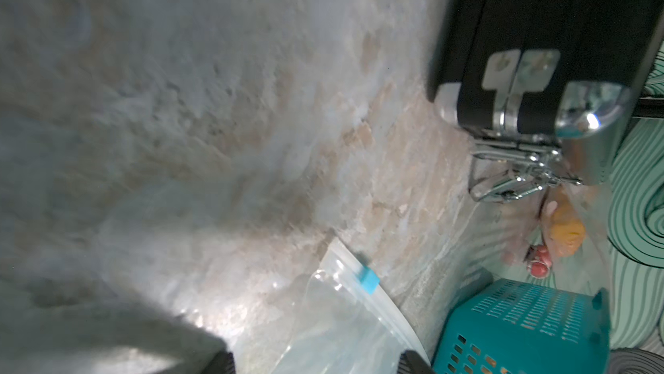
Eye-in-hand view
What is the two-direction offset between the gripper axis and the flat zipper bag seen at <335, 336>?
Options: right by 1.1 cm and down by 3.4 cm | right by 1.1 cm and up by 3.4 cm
right by 1.1 cm and down by 3.4 cm
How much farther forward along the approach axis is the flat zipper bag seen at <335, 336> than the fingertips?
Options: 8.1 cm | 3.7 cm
3.7 cm
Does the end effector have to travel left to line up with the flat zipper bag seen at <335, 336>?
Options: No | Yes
No
